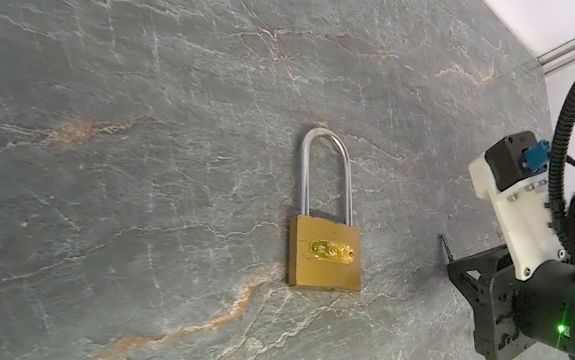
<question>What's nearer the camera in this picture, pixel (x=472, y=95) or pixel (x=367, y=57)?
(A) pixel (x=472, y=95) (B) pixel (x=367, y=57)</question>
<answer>B</answer>
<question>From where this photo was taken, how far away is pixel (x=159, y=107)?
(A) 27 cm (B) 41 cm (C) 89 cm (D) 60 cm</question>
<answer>A</answer>
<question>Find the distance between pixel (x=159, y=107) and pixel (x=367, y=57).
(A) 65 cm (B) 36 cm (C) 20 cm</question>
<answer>C</answer>
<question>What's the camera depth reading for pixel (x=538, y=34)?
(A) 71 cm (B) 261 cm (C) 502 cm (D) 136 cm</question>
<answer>A</answer>
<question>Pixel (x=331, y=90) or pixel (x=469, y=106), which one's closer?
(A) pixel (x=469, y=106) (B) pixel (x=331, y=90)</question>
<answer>B</answer>
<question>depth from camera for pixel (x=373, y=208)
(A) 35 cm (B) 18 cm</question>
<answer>A</answer>
